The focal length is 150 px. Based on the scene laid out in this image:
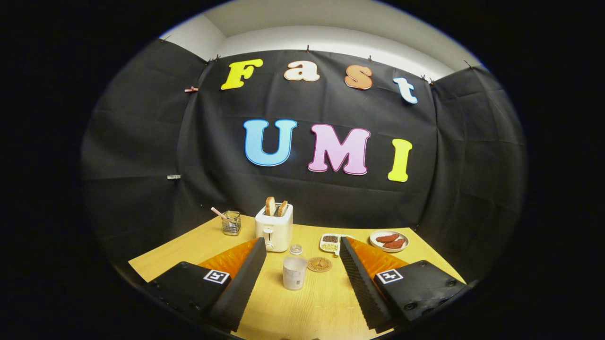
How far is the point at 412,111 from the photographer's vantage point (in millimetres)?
824

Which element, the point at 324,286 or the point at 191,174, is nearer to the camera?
the point at 324,286

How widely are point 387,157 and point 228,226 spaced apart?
965mm

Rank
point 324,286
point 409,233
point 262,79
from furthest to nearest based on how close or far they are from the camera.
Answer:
point 262,79
point 409,233
point 324,286

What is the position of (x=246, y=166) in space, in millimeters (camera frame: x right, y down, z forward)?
(-351, -65, 854)

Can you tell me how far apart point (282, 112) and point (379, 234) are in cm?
92.8

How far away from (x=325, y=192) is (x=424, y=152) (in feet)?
2.593

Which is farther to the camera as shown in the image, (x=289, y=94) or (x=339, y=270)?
(x=289, y=94)

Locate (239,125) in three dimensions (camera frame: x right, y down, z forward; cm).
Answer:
(-40.6, -35.1, 83.4)

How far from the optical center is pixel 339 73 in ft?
2.636

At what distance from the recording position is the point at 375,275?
2.65 inches

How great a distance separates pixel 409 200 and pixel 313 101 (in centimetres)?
97.7

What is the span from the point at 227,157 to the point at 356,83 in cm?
98.9

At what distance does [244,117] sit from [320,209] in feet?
2.574

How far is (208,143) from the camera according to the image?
829 mm

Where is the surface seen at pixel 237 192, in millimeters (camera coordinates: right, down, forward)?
(-416, 112, 862)

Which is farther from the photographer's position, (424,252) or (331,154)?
(331,154)

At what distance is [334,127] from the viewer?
2.748 feet

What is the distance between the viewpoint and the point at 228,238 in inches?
22.05

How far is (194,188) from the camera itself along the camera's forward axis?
85.2cm

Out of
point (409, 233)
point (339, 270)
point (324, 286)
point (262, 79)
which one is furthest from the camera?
point (262, 79)

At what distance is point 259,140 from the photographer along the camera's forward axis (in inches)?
33.16

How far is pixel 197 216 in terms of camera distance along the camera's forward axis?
0.877 metres
